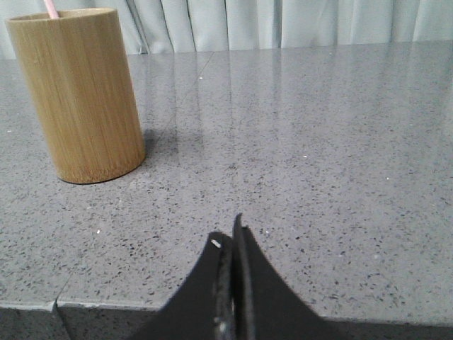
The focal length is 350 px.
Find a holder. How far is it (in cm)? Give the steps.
Location: (76, 94)
Edges: (34, 105), (129, 72)
Apparent size = sqrt((129 - 34)^2 + (105 - 72)^2) = 101 px
Real size ≈ 7.7 cm
Distance from the camera = focal length * real size / apparent size = 350 * 7.7 / 101 = 26.7 cm
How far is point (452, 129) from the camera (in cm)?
34.1
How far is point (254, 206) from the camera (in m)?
0.254
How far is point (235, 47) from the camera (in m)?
0.734
